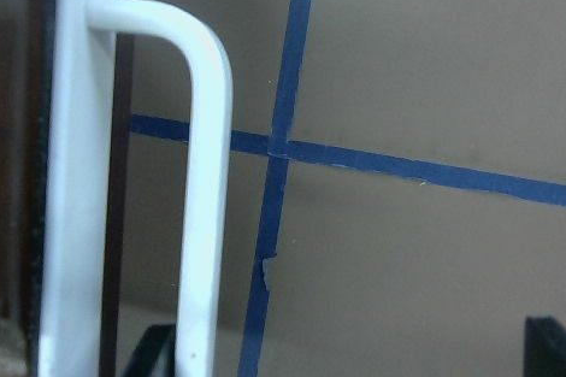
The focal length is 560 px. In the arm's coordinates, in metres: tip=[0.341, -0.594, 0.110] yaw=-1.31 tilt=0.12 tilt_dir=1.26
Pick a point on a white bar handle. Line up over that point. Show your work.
White bar handle: at (90, 10)
Going straight down, the gripper lands at: (357, 242)
Offset right in the image ≈ -0.058 m
Offset up in the image ≈ 0.087 m
Image right, in the arm's axes = (cos(yaw), sin(yaw)) = (cos(-1.31), sin(-1.31)) = (0.258, -0.966)
Image up, in the arm's axes = (-sin(yaw), cos(yaw)) = (0.966, 0.258)
Move = offset right × image right + offset up × image up = -0.058 × (0.258, -0.966) + 0.087 × (0.966, 0.258) = (0.069, 0.078) m
New position = tip + move = (0.341, -0.594) + (0.069, 0.078) = (0.410, -0.516) m
Length of the move = √(0.069² + 0.078²) = 0.104 m
Lined up before moving (within 0.02 m)? 0.104 ≥ 0.02, so no
